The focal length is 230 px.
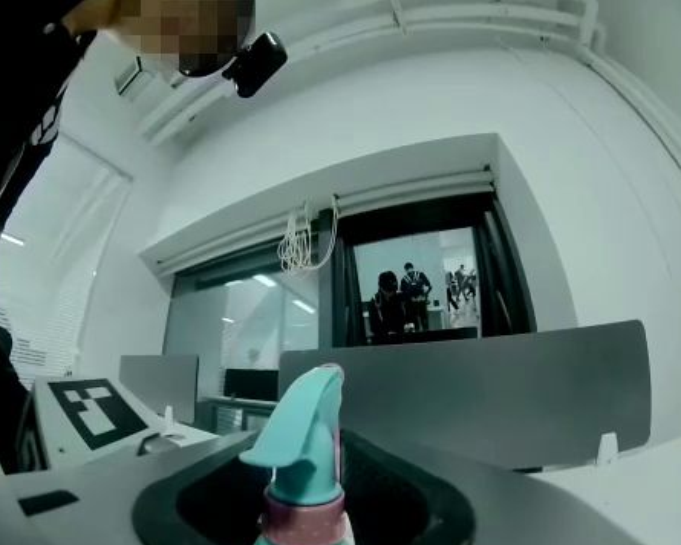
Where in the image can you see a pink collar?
(302,527)

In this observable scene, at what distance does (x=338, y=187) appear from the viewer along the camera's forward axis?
1038 mm

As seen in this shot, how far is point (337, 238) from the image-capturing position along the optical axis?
43.45 inches

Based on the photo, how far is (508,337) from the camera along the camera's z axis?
1.192 ft

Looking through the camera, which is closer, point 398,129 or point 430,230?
point 398,129

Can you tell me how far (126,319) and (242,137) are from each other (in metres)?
1.451

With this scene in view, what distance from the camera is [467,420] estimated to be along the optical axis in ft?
1.086

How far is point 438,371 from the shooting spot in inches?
15.09

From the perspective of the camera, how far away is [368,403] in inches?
15.82

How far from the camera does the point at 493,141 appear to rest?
80.8 centimetres

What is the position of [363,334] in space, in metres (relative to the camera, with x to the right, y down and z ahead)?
(0.118, 0.302, 1.121)

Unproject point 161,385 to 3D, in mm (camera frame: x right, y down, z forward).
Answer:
(-681, 408, 655)

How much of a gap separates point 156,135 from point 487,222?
7.618 ft

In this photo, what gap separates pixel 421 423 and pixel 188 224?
1420 millimetres

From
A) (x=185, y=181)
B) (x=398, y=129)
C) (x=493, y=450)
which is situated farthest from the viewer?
(x=185, y=181)

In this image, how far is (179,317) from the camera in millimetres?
1491

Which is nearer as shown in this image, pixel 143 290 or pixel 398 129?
pixel 398 129

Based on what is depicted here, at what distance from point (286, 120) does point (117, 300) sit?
1566 millimetres
